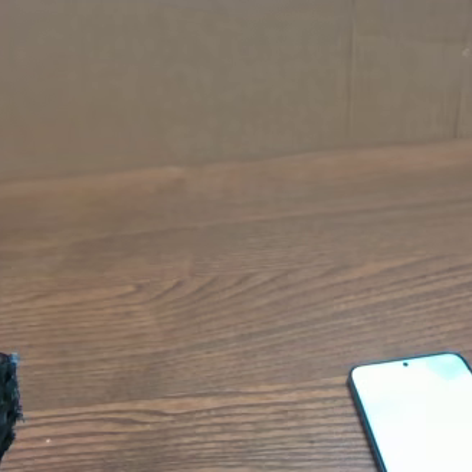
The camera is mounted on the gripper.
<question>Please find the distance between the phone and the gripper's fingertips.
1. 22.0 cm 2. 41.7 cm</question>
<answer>1.</answer>
